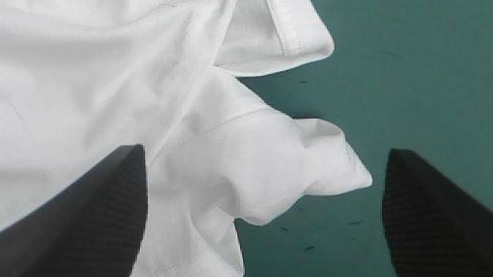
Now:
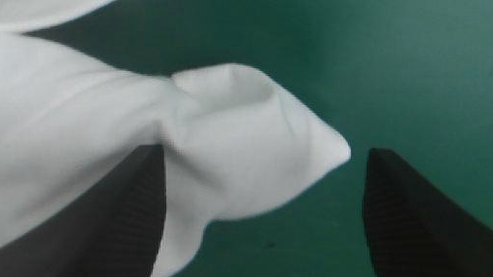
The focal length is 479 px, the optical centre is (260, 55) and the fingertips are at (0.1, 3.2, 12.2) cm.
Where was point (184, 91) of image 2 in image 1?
[298, 125]
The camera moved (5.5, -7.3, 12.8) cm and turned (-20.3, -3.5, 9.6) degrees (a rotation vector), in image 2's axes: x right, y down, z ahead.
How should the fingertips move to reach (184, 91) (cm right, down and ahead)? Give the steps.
Same point in image 1: (298, 125)
Lens distortion: small
Without the rotation = (298, 125) rotated by (20.3, 3.5, -9.6) degrees = (325, -56)
Disparity in y = -56 - 91 = -147 px
Pixels from centre = -56 - 55 = -111 px
Depth = (focal length · move down - pixels from centre · move ahead) / disparity = (479 · (-7.3) - (-111) · 12.8) / (-147) = (-3496.7 - (-1420.8)) / (-147) = -2075.9 / (-147) = 14.1 cm
Right of the camera = (x - centre x) · depth / focal length = (184 - 260) · 14.1 / 479 = -2.2 cm
Down from the camera = (y - centre y) · depth / focal length = (91 - 55) · 14.1 / 479 = 1.1 cm
Offset = (right, down, depth) - fingertips = (-2.2, 1.1, 14.1) - (0.1, 3.2, 12.2) = (-2.3, -2.1, 1.9) cm
Between the fingers? no
